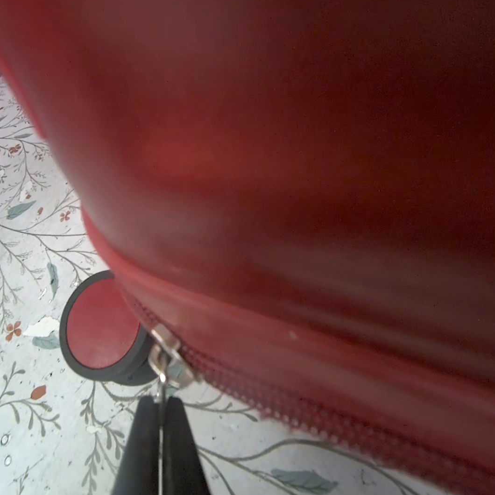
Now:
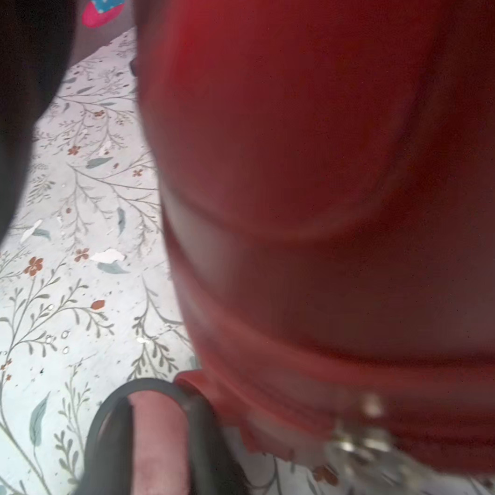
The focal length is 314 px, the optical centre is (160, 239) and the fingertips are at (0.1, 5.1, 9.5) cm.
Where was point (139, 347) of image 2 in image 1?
[91, 439]
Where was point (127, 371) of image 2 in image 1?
[81, 473]
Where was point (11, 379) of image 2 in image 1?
out of view
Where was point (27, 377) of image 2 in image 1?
out of view
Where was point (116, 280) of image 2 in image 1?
[56, 357]
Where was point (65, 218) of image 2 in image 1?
out of view
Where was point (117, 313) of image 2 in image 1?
[61, 399]
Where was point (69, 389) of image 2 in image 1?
out of view
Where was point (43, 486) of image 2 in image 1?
out of view
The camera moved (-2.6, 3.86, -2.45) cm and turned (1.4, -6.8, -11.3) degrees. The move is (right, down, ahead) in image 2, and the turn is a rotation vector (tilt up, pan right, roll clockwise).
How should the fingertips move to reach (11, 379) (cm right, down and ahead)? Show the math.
Same point in image 1: out of view, so can't triangulate
Depth: about 22.3 cm
Right of the camera: about -10.6 cm
Down from the camera: about 9.3 cm
Offset = (right, down, depth) - fingertips = (-10.6, 9.3, 22.3) - (0.1, 5.1, 9.5) = (-10.7, 4.2, 12.8) cm
Would closing now pinch that exact spot? no
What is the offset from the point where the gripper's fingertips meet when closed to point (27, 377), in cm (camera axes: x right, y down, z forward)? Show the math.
Same point in image 1: out of view, so can't triangulate
Depth: about 22.0 cm
Right of the camera: about -9.3 cm
Down from the camera: about 9.1 cm
Offset = (right, down, depth) - fingertips = (-9.3, 9.1, 22.0) - (0.1, 5.1, 9.5) = (-9.4, 4.0, 12.5) cm
Would closing now pinch that exact spot? no
